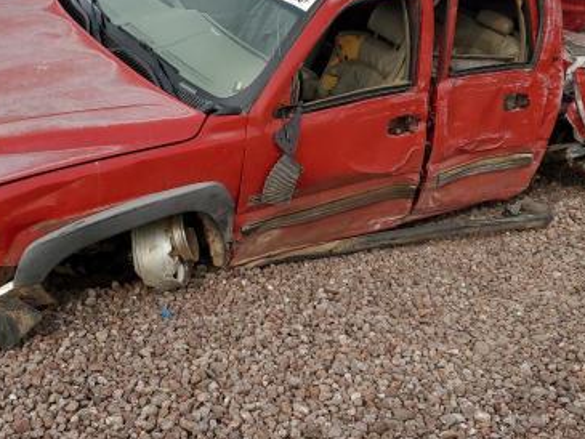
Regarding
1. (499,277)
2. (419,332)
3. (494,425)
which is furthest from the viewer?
(499,277)

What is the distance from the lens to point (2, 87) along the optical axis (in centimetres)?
347

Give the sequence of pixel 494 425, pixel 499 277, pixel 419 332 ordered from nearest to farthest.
pixel 494 425 → pixel 419 332 → pixel 499 277

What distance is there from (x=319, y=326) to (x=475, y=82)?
1.76 meters

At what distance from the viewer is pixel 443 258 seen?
4.62 metres

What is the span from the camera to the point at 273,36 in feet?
12.7

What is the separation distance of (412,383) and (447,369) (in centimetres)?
22

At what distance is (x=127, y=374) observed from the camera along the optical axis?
3.29 metres

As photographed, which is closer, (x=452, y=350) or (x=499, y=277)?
(x=452, y=350)

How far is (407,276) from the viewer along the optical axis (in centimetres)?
434

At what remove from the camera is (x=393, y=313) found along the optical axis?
395cm

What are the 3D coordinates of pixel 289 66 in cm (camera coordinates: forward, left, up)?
(374, 1, 72)

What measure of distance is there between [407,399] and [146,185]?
140cm

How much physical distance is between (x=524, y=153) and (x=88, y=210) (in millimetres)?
2974

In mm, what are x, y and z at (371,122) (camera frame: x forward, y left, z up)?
(4087, -403, 498)

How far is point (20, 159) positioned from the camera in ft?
10.1

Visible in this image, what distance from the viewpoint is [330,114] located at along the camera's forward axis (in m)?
3.93

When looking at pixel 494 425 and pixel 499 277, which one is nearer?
pixel 494 425

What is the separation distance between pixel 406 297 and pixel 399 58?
1.28 metres

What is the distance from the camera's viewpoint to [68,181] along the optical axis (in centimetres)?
313

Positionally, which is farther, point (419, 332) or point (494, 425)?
point (419, 332)

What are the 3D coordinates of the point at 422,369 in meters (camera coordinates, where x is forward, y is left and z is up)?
(3.50, -0.56, -0.65)

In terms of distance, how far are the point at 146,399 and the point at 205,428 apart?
0.30 meters
